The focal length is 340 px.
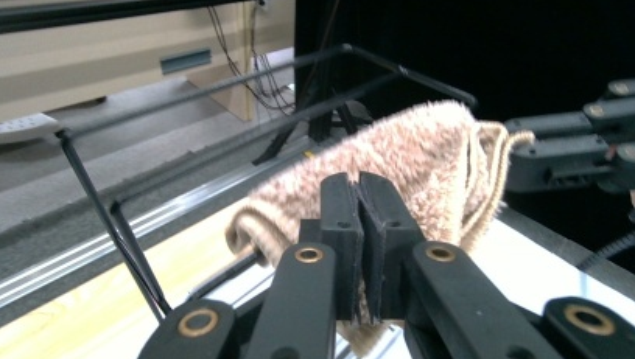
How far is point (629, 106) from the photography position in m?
0.154

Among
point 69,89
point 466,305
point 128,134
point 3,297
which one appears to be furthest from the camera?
point 128,134

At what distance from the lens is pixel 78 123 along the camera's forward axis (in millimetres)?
1580

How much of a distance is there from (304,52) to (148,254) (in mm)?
1131

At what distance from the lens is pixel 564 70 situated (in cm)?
98.6

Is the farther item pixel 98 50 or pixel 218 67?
pixel 218 67

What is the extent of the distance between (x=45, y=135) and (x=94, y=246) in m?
0.723

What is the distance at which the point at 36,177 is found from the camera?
1302 millimetres

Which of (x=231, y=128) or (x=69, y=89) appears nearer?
(x=69, y=89)

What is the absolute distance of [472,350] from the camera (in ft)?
0.153

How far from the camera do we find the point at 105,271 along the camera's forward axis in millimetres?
1058

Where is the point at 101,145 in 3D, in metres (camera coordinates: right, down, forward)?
(-0.951, -0.151, 1.483)

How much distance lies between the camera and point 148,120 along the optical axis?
1.656 m

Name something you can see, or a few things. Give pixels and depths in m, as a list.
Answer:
- tan towel (424, 162): 0.158 m

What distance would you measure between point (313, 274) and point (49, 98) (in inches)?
53.92

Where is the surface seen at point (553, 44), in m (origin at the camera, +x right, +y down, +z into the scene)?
(0.687, -0.395, 0.978)

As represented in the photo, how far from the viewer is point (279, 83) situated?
1.883 m

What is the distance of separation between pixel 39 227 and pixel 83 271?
25.8 cm
